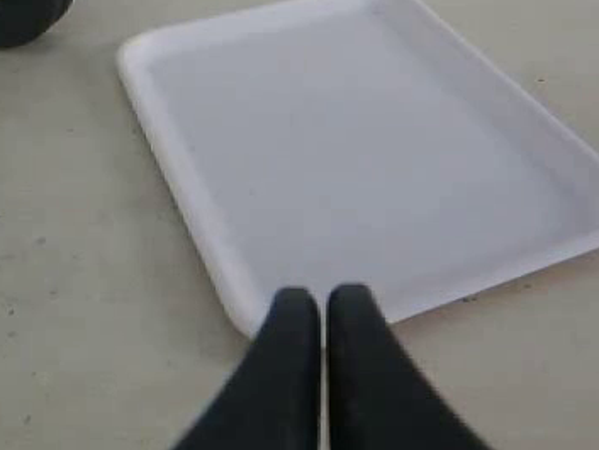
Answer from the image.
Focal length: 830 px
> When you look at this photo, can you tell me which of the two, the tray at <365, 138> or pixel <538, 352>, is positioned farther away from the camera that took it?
tray at <365, 138>
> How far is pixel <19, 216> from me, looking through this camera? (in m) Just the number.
0.407
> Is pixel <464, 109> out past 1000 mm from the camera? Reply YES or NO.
NO
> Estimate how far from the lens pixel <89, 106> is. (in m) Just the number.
0.473
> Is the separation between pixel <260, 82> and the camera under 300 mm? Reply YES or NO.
NO
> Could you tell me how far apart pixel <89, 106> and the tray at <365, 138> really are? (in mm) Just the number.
158
